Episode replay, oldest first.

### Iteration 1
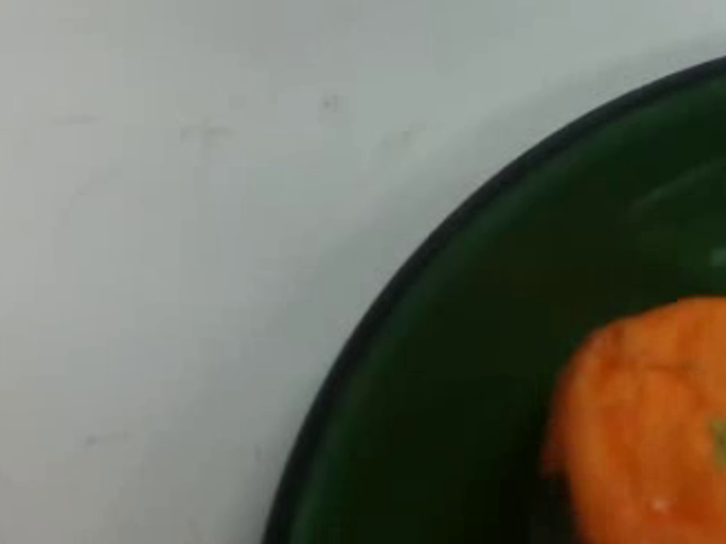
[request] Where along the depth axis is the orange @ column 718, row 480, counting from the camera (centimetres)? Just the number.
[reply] 16
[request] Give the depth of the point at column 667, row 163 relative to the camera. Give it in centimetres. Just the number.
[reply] 24
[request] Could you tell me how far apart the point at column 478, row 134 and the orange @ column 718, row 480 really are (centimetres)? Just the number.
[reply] 13
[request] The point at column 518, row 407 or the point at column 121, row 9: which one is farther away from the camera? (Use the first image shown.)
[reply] point at column 121, row 9

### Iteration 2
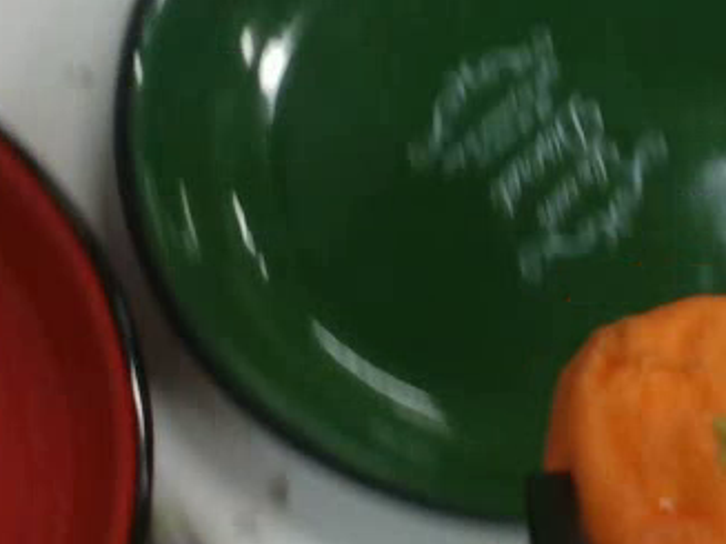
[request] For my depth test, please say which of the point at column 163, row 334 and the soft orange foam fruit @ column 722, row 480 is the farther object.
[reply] point at column 163, row 334
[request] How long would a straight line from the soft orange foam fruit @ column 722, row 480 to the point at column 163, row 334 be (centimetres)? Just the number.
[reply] 22

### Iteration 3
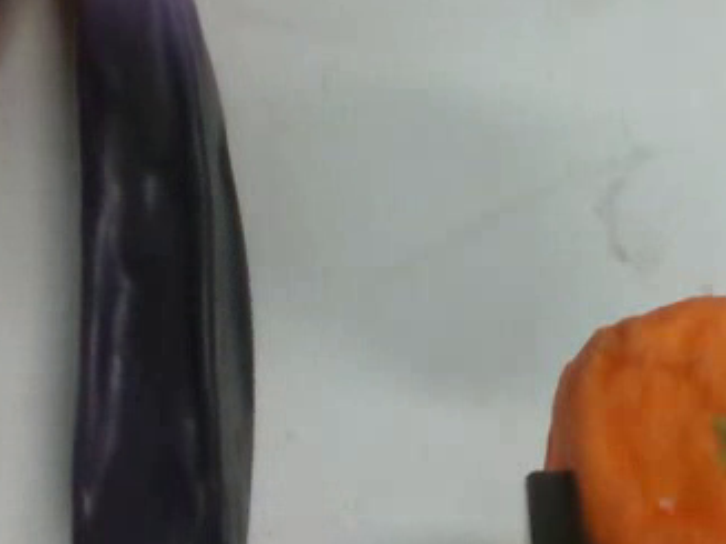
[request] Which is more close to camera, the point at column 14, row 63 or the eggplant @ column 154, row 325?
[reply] eggplant @ column 154, row 325
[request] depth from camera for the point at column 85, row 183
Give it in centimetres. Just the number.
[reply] 32
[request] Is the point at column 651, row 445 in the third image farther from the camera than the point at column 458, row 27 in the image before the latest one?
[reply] No
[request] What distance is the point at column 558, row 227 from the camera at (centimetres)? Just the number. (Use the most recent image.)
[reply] 34
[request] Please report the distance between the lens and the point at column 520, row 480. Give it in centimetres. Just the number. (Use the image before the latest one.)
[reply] 32
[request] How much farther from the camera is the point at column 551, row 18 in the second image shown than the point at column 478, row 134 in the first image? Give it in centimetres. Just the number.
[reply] 10
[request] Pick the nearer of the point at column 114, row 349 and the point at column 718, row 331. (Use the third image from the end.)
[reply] point at column 718, row 331
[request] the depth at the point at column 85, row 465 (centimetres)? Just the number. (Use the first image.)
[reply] 26
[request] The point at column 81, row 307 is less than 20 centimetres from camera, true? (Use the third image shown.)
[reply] No
